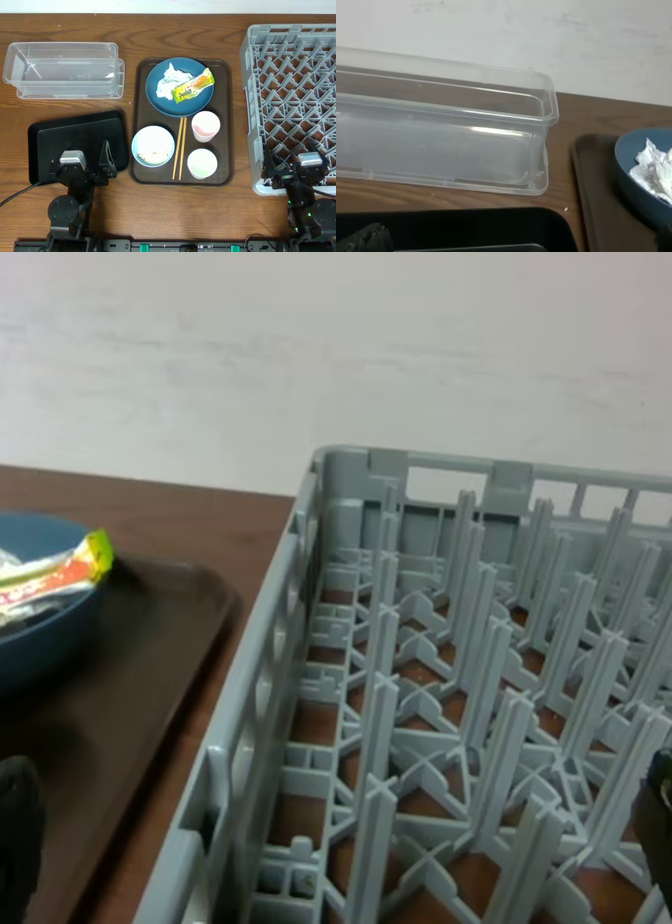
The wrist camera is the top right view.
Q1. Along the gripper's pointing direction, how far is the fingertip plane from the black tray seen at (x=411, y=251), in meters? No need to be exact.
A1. About 0.12 meters

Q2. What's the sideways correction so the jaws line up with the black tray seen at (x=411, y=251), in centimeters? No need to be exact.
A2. Left by 10 centimeters

